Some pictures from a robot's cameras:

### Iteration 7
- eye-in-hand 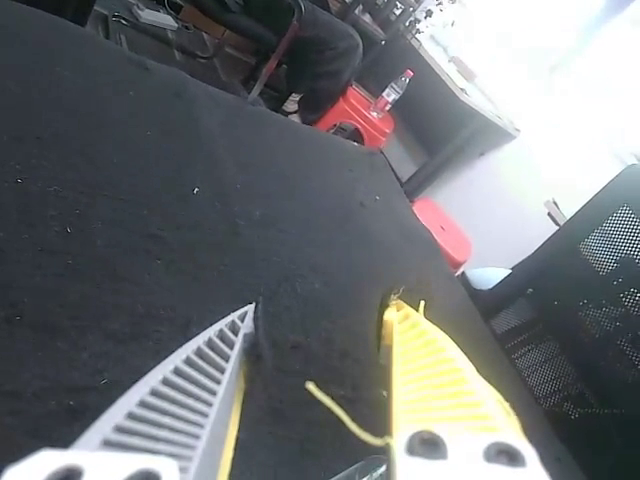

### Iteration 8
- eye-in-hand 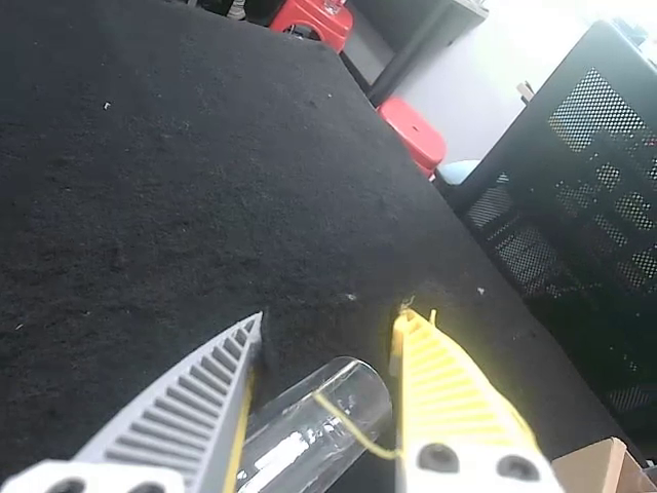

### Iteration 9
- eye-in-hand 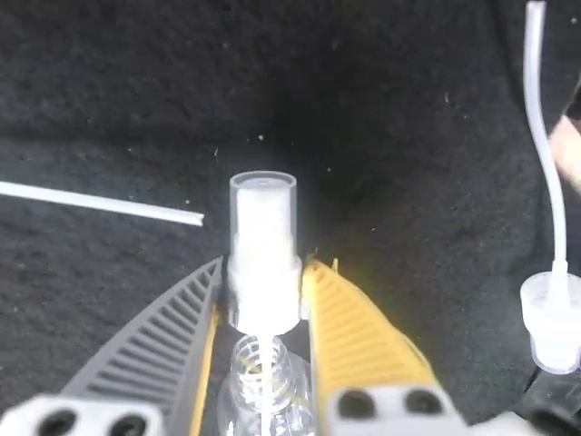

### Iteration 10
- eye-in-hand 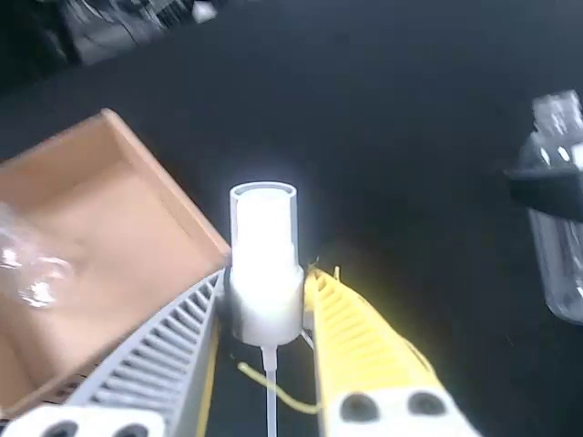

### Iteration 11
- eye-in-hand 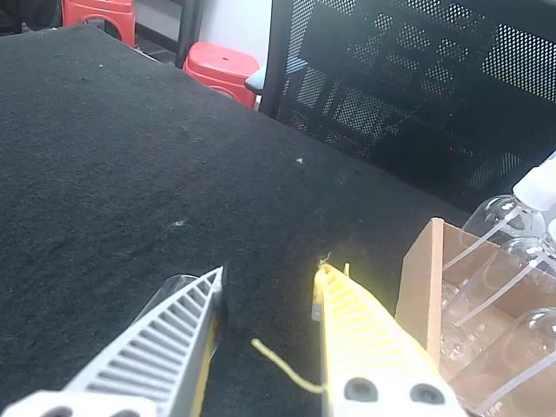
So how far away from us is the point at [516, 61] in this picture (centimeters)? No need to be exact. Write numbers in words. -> Forty-four centimetres.
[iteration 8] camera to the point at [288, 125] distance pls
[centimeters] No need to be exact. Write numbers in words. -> Thirty-seven centimetres.
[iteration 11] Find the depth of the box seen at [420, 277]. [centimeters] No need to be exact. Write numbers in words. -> Twenty-five centimetres.
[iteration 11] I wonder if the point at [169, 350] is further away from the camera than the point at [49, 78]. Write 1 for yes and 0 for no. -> 0
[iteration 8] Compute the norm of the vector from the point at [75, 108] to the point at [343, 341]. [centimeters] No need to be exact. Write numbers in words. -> Nineteen centimetres.
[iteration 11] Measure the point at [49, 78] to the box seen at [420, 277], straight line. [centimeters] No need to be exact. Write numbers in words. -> Thirty-five centimetres.
